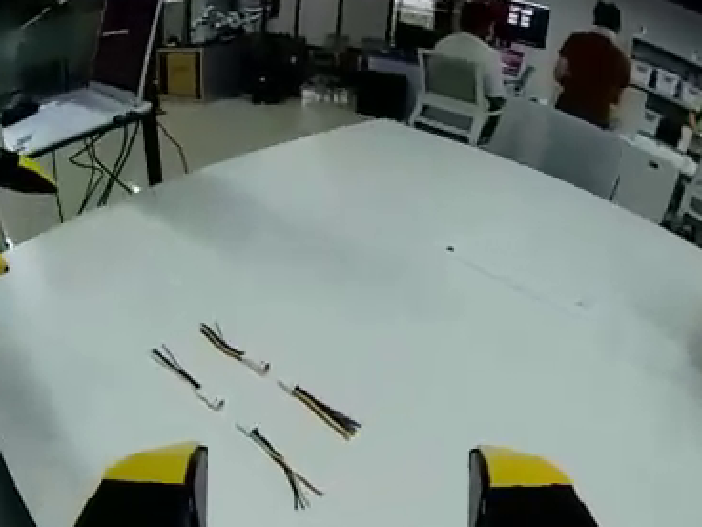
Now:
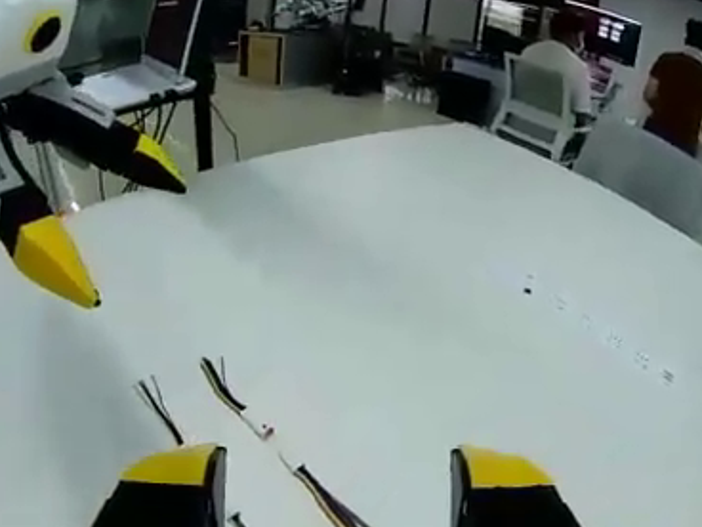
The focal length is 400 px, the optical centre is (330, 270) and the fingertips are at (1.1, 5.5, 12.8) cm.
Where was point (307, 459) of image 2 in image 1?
[300, 382]
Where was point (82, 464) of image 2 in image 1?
[118, 419]
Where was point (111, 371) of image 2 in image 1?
[127, 345]
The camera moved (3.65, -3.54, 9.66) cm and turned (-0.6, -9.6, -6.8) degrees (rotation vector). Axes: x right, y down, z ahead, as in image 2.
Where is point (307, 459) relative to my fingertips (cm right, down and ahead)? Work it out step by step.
Same point in image 1: (300, 382)
Lens distortion: too large to triangulate
Depth by eye ≈ 26.0 cm
Right of the camera ≈ -1.6 cm
Down from the camera ≈ 13.3 cm
Offset = (right, down, depth) - fingertips = (-1.6, 13.3, 26.0) - (1.1, 5.5, 12.8) = (-2.7, 7.8, 13.2) cm
Between the fingers? no
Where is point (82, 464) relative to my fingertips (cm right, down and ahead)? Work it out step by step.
Same point in image 1: (118, 419)
Lens distortion: too large to triangulate
Depth by eye ≈ 22.7 cm
Right of the camera ≈ -18.2 cm
Down from the camera ≈ 14.3 cm
Offset = (right, down, depth) - fingertips = (-18.2, 14.3, 22.7) - (1.1, 5.5, 12.8) = (-19.3, 8.8, 9.9) cm
Between the fingers? no
